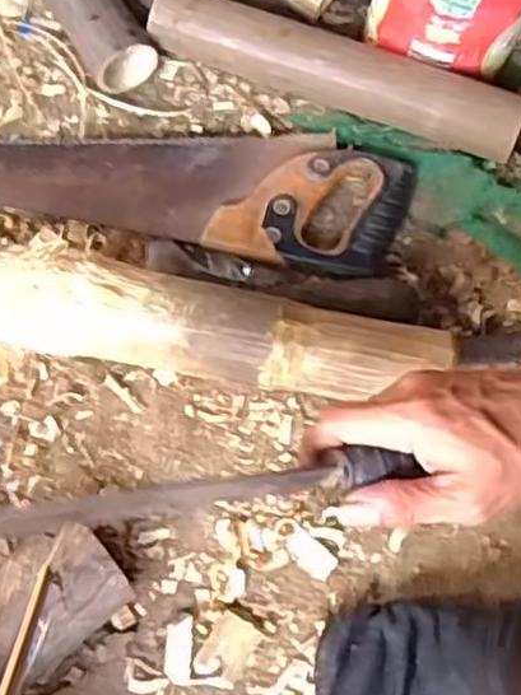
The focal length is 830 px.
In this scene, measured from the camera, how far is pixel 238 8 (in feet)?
2.281

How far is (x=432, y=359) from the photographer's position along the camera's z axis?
1.912 feet

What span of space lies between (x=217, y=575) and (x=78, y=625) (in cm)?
10.0

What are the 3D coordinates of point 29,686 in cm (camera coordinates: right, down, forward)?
(-15.1, 21.8, 54.7)

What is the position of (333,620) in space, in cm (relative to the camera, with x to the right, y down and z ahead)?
(4.6, 18.1, 58.2)

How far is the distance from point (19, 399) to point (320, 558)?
24.9cm

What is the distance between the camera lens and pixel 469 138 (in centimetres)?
70.8

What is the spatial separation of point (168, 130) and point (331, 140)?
0.475ft

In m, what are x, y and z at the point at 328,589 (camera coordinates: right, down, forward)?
(0.044, 0.163, 0.589)

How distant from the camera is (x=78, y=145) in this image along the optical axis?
27.27 inches

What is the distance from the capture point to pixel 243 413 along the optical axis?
24.66 inches

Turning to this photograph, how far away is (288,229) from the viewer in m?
0.666

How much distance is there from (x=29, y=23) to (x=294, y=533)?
0.514m

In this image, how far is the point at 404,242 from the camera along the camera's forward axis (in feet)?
2.326

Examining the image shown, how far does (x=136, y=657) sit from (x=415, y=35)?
52.6 cm

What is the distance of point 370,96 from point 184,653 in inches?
18.05

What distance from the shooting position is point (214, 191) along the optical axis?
2.249ft

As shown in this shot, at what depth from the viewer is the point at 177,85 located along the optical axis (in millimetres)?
747
